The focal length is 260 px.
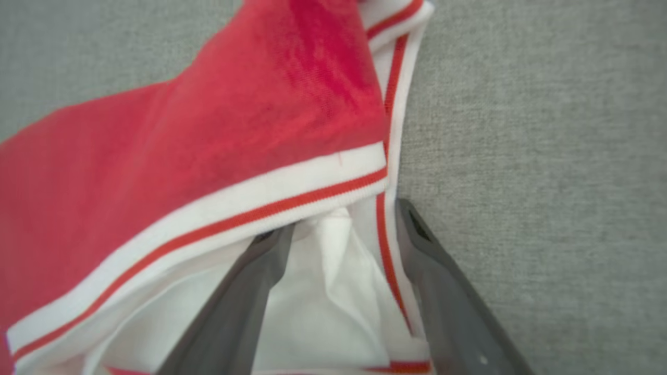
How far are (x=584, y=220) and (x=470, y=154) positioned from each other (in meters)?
0.040

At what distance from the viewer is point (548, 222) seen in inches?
3.11

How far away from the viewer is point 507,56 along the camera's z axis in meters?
0.083

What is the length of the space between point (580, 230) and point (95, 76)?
0.702 ft

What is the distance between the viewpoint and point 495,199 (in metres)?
0.083

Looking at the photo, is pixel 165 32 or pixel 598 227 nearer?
pixel 598 227

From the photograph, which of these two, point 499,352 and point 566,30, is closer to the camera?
point 499,352

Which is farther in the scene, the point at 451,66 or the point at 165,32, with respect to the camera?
the point at 165,32

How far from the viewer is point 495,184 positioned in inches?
3.26

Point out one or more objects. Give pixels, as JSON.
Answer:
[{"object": "garment", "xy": [234, 120]}]

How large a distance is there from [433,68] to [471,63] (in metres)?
0.012

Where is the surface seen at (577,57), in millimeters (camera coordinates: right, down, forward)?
(80, -42, 79)

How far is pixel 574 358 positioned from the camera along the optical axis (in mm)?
77

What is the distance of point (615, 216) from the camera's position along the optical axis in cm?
7.5

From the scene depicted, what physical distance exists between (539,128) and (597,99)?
20mm

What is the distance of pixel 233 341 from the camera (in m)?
0.061

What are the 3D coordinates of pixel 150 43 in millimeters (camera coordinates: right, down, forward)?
(-85, -68, 117)

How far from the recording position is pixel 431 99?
8.8 cm
